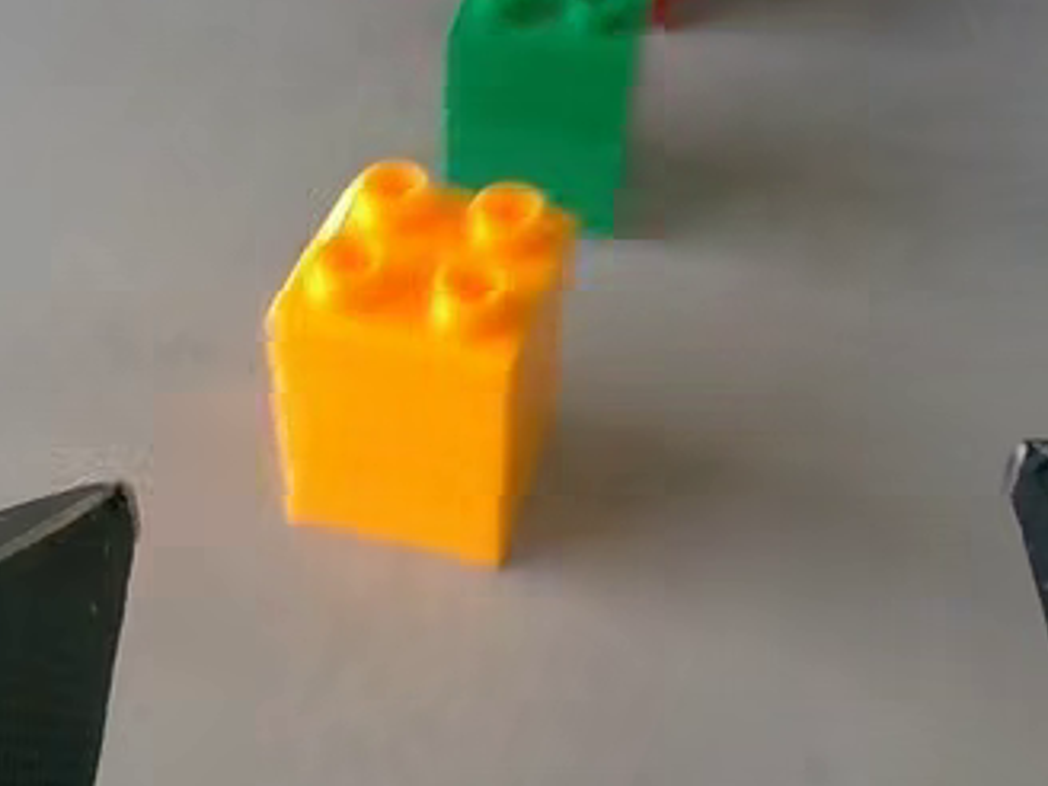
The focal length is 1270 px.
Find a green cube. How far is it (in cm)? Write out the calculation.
Position in the image: (547, 27)
Edges: (448, 62), (634, 91)
Size in pixels = √((634 − 448)² + (91 − 62)²) = 188 px
Actual size ≈ 3.1 cm
Depth = focal length × actual size ÷ size in pixels = 1270 × 3.1 ÷ 188 = 20.9 cm
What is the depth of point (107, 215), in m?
0.215
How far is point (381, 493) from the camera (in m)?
0.163
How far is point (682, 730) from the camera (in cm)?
14.8
